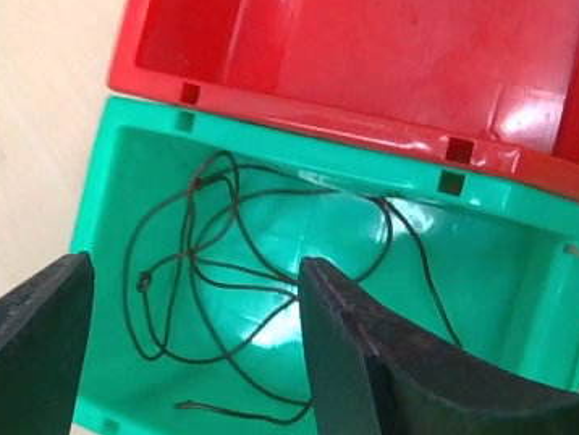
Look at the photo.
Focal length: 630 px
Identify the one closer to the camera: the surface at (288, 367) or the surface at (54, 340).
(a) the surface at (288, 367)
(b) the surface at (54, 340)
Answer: b
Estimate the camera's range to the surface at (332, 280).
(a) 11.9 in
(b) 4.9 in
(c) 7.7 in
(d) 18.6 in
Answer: b
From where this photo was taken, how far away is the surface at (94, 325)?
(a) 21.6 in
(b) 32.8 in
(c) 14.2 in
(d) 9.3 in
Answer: d
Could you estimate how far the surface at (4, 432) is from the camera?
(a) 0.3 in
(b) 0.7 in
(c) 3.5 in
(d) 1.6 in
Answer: c
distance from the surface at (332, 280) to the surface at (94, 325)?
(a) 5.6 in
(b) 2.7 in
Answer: a
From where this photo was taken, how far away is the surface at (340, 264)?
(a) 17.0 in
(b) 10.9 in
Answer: b
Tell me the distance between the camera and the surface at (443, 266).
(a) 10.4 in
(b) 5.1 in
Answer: a
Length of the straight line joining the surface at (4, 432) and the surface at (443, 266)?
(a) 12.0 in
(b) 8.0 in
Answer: b
